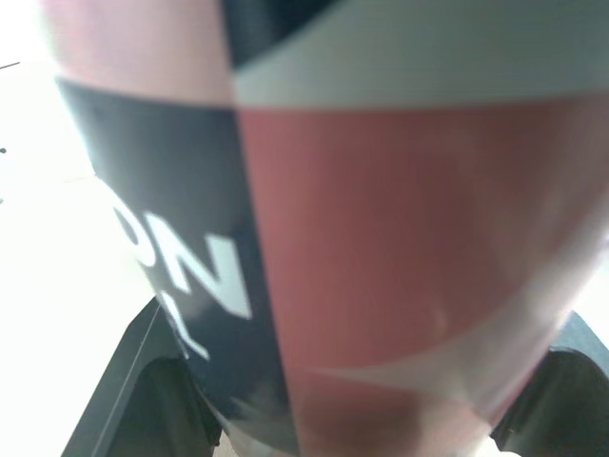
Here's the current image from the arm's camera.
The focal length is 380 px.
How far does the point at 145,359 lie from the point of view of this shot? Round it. 0.06 meters
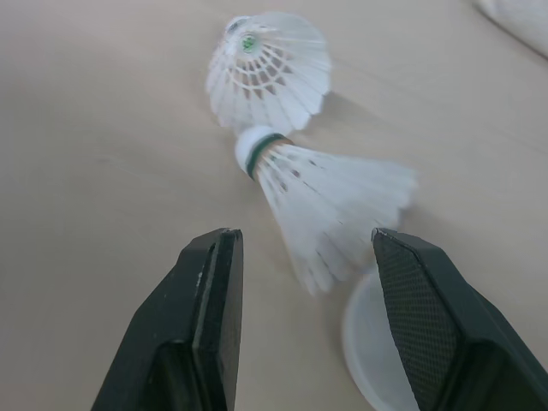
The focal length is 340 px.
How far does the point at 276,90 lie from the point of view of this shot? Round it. 0.20 meters
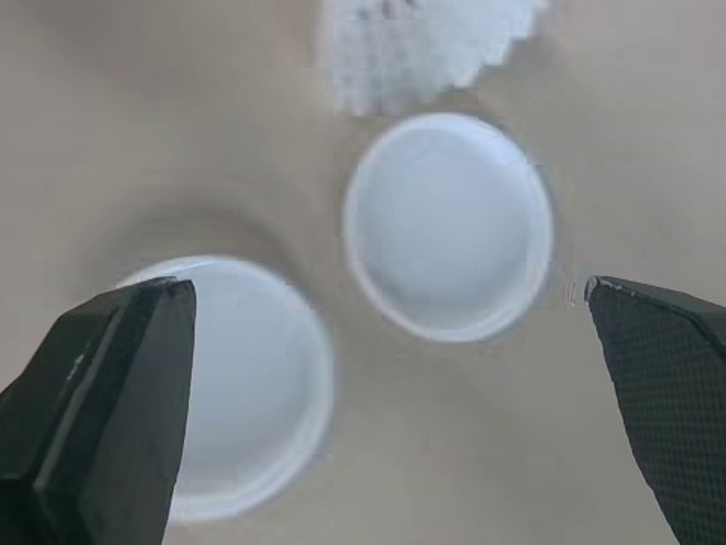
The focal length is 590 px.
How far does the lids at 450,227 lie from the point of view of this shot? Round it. 0.19 meters
